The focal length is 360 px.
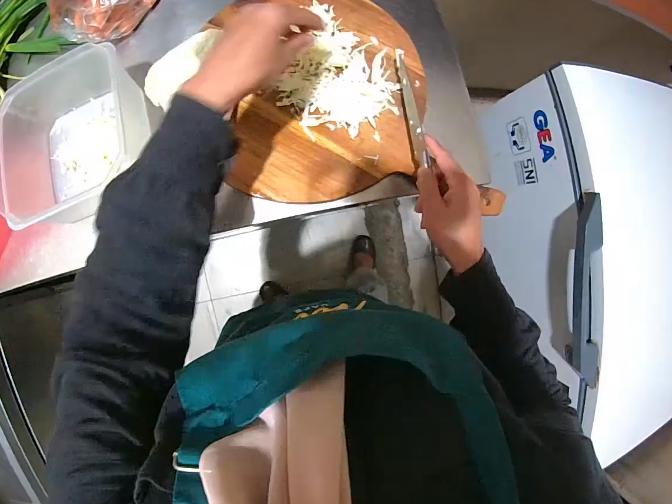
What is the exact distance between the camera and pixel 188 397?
0.223m

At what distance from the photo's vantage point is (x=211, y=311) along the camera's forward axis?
1253 millimetres

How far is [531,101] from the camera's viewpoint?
0.594 m

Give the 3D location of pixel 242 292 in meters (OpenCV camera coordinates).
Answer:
(-0.334, 0.143, 1.258)

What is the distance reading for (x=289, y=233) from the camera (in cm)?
126.9

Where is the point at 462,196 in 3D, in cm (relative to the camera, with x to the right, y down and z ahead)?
(12.0, -5.4, 32.8)

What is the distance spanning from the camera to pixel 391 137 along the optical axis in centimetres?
42.7

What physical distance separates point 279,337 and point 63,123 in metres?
0.442

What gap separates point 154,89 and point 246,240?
0.969 meters

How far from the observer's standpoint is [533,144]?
629 millimetres

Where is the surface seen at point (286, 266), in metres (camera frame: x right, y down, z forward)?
(-0.175, 0.050, 1.272)

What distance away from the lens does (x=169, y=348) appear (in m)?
0.277

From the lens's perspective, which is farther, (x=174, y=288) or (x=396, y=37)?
(x=396, y=37)

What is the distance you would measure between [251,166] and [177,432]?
0.301m

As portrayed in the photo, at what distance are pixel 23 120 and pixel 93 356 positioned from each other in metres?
0.448

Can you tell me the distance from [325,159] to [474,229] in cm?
18.8

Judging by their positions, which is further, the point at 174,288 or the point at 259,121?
the point at 259,121

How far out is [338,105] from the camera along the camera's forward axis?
0.411 meters

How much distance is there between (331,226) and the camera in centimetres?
128.4

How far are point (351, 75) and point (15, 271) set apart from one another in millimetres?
546
